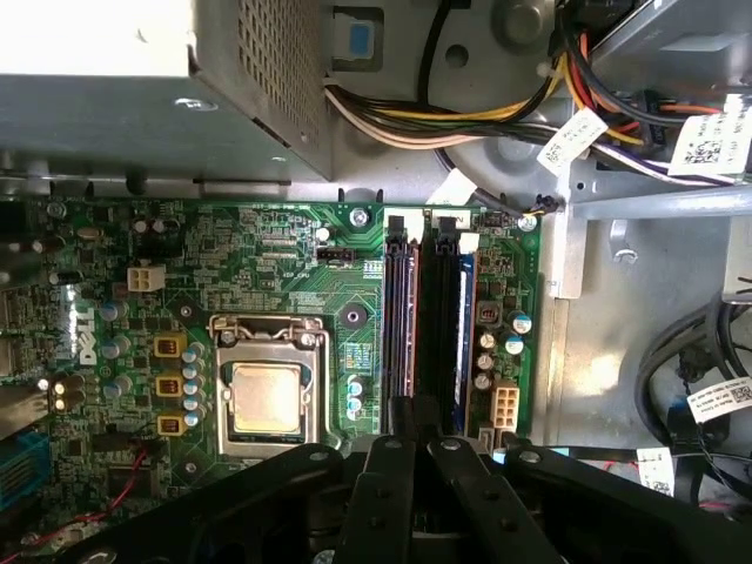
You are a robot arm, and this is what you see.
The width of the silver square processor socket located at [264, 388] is 30 mm.
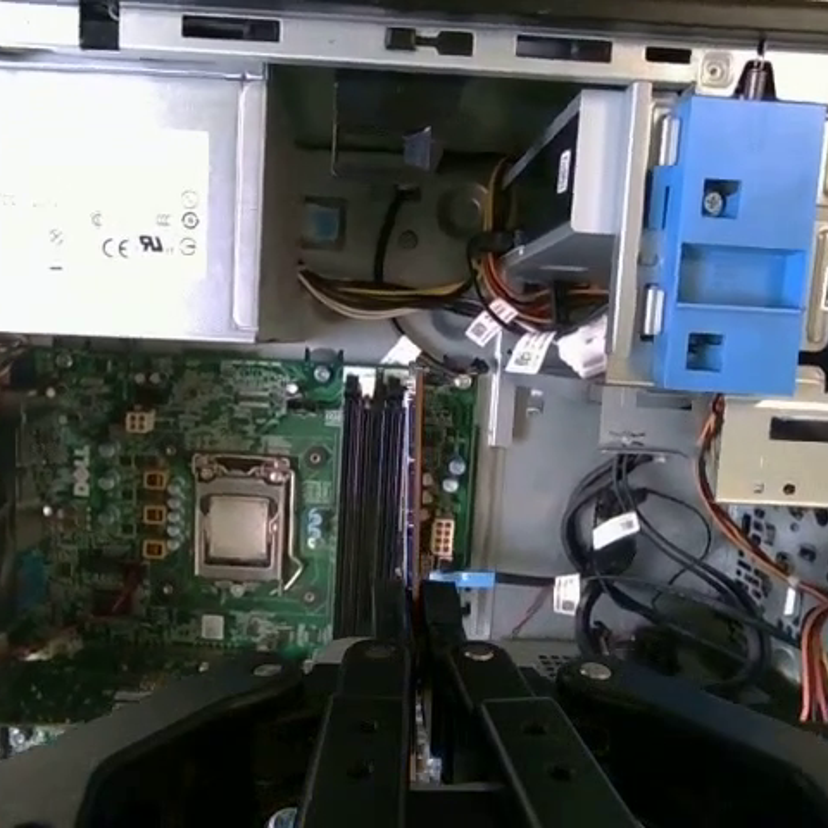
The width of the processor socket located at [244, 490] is 50 mm.
